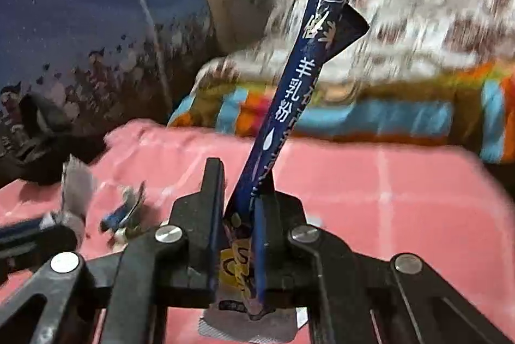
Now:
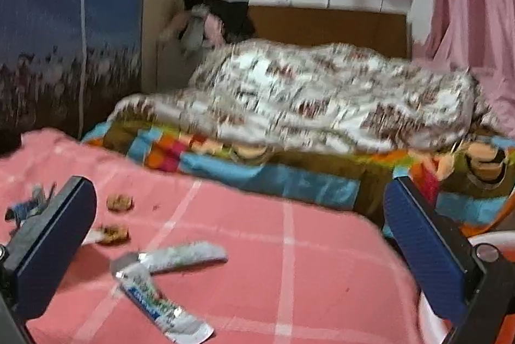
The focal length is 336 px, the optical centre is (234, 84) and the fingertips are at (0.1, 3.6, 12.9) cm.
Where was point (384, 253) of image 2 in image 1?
[482, 189]
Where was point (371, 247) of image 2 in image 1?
[468, 188]
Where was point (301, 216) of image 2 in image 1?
[395, 163]
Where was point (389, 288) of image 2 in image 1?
[488, 235]
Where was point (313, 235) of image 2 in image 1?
[408, 184]
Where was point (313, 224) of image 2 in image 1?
[407, 171]
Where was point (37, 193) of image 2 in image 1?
[127, 196]
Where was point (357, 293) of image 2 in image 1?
[456, 247]
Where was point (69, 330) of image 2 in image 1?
[172, 332]
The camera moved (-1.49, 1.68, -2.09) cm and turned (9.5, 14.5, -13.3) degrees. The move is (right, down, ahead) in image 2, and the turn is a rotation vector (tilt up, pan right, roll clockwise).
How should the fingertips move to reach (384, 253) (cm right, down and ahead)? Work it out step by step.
Match in image 1: (482, 189)
Lens distortion: too large to triangulate
Depth by eye ≈ 27.8 cm
Right of the camera ≈ 14.9 cm
Down from the camera ≈ 16.7 cm
Offset = (right, down, depth) - fingertips = (14.9, 16.7, 27.8) - (0.1, 3.6, 12.9) = (14.8, 13.1, 14.9) cm
Would closing now pinch that exact spot? no
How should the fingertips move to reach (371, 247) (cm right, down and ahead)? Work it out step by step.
Match in image 1: (468, 188)
Lens distortion: too large to triangulate
Depth by eye ≈ 27.9 cm
Right of the camera ≈ 13.3 cm
Down from the camera ≈ 15.8 cm
Offset = (right, down, depth) - fingertips = (13.3, 15.8, 27.9) - (0.1, 3.6, 12.9) = (13.2, 12.2, 15.0) cm
Would closing now pinch that exact spot? no
